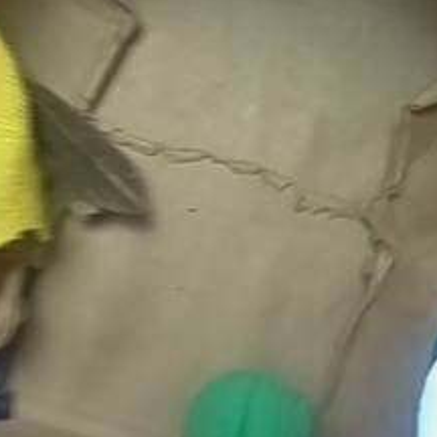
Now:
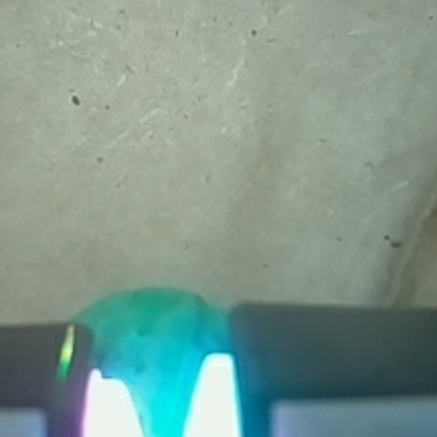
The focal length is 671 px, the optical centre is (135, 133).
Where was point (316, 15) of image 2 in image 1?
[291, 237]
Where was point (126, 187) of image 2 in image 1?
[210, 328]
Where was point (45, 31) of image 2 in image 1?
[161, 256]
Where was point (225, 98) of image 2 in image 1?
[252, 282]
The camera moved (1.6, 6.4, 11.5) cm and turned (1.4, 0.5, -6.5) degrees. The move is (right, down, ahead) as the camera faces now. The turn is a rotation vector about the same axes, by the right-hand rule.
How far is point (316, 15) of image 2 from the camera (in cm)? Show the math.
In image 1: (291, 237)
Lens distortion: small
Corrected for the turn = (291, 237) rotated by (-1.4, -0.5, 6.5) degrees = (272, 270)
Disparity in y = 270 − 15 = 255 px
Pixels from centre = 270 − 133 = 137 px
Depth = (focal length × move down − pixels from centre × move ahead) / disparity = (671 × 6.4 − 137 × 11.5) / 255 = (4294.4 − 1575.5) / 255 = 2718.9 / 255 = 10.7 cm
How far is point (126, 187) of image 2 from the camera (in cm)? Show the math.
In image 1: (210, 328)
Lens distortion: small
Corrected for the turn = (210, 328) rotated by (-1.4, -0.5, 6.5) degrees = (181, 353)
Disparity in y = 353 − 187 = 166 px
Pixels from centre = 353 − 133 = 220 px
Depth = (focal length × move down − pixels from centre × move ahead) / disparity = (671 × 6.4 − 220 × 11.5) / 166 = (4294.4 − 2530) / 166 = 1764.4 / 166 = 10.6 cm
